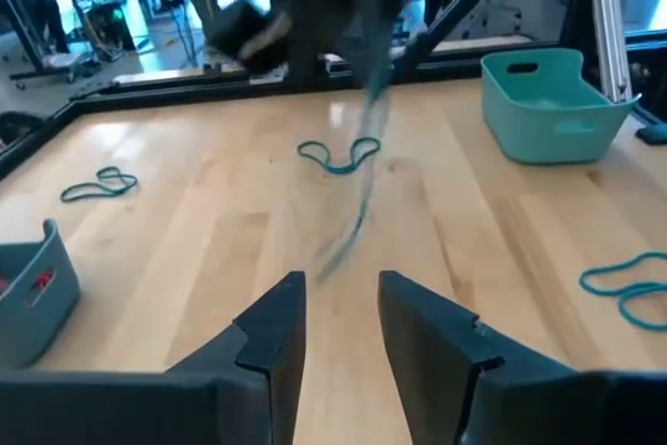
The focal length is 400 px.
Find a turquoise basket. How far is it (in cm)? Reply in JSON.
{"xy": [553, 121], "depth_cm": 33.6}
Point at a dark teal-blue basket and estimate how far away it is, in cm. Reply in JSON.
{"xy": [1, 339], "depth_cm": 23.7}
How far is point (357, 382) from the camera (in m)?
0.227
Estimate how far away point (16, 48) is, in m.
4.374
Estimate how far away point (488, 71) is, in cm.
40.6
